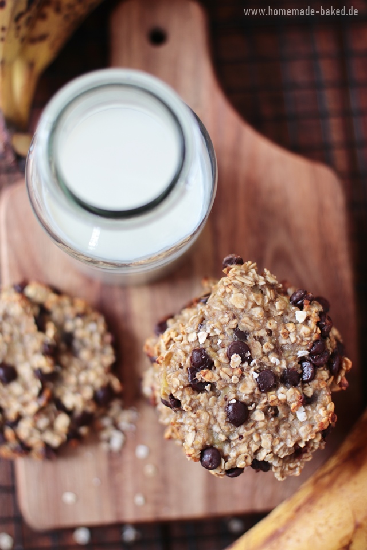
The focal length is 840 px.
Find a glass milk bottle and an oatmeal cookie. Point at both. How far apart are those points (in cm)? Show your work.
Glass milk bottle: at (120, 175), depth ≈ 32.8 cm
Oatmeal cookie: at (248, 375), depth ≈ 30.6 cm
Offset across the image ≈ 9.0 cm
Depth offset = 32.8 - 30.6 = 2.2 cm
Straight-line distance = √(offset across the image² + depth offset²) = √(9.0² + 2.2²) = 9.3 cm
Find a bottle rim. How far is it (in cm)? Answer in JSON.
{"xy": [96, 85], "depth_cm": 32.8}
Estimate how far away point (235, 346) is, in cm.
30.4
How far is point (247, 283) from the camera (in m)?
0.307
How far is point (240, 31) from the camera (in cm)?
42.4
